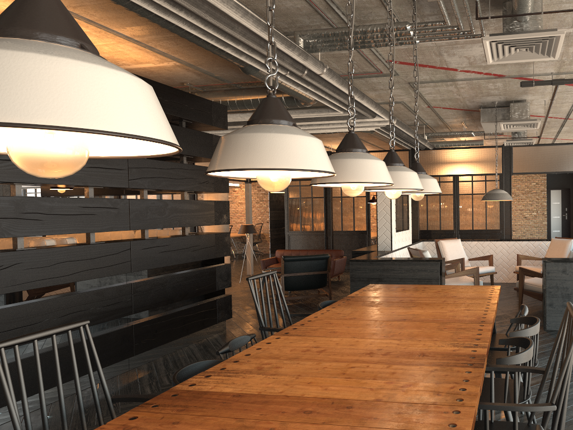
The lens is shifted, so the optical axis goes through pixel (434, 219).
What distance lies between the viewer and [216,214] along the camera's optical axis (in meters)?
5.48

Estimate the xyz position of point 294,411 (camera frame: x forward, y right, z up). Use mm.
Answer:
(1532, -459, -632)

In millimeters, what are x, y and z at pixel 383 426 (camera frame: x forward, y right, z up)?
(1420, -154, -630)

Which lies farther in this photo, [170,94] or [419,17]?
[170,94]

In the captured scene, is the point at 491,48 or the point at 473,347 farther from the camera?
the point at 491,48

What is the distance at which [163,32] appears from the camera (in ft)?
14.0

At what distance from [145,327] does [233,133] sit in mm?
4067

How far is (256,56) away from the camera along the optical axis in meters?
3.82

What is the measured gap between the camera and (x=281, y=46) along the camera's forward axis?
11.7 ft

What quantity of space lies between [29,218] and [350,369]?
3.04 meters

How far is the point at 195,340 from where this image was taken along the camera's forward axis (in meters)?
5.18

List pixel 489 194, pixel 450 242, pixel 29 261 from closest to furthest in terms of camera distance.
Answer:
pixel 29 261
pixel 489 194
pixel 450 242

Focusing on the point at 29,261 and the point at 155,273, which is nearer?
the point at 29,261

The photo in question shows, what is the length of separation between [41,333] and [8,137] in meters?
1.40

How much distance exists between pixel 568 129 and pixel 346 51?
6.38 metres

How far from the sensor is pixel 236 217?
16.0 metres

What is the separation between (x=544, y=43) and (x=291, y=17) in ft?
7.00

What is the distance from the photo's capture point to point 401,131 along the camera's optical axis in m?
7.85

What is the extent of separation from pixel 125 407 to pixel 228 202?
109 inches

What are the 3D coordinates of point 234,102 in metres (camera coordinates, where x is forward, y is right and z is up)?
(5.88, -2.53, 1.48)

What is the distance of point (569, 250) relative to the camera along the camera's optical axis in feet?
25.6

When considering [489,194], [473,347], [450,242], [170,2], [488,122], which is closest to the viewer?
[473,347]

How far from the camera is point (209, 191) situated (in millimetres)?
5360
